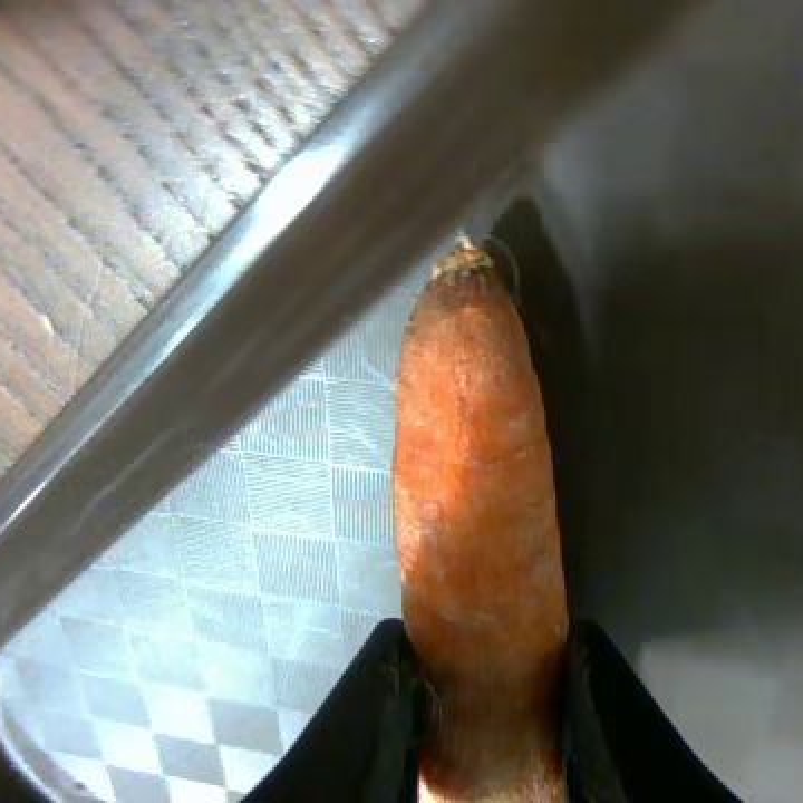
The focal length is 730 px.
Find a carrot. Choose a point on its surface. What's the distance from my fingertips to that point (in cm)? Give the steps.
Where the fingertips would meet: pixel (471, 658), depth ≈ 9.5 cm
Carrot: pixel (476, 500), depth ≈ 7.7 cm
Ahead = object depth - fingertip depth = 7.7 - 9.5 = -1.8 cm
Right of the fingertips ≈ 0.1 cm
Down from the fingertips ≈ -2.3 cm
Distance = sqrt(ahead^2 + right^2 + down^2) = sqrt((-1.8)^2 + 0.1^2 + (-2.3)^2) = 2.9 cm
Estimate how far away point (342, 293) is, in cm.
8.3
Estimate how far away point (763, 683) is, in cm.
10.0
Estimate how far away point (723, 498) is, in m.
0.088
